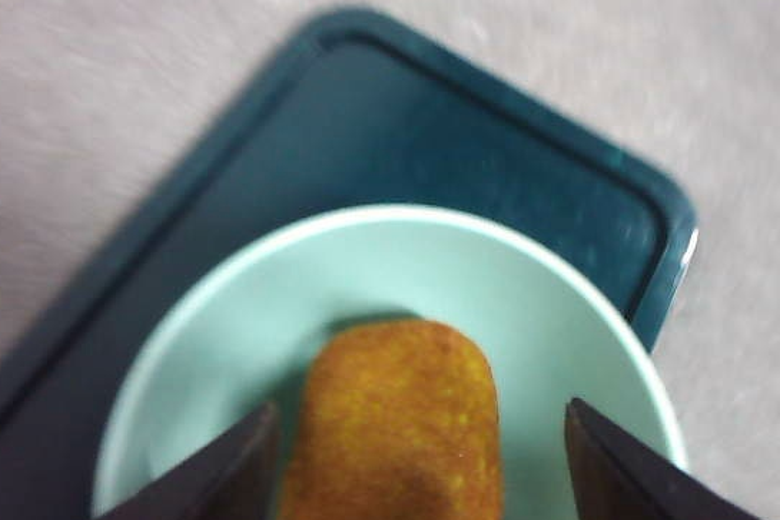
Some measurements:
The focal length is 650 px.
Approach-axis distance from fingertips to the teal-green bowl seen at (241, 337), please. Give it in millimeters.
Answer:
45mm
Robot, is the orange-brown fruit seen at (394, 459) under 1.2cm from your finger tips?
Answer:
no
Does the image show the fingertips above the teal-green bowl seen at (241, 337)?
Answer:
no
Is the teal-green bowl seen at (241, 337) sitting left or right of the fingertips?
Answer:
left
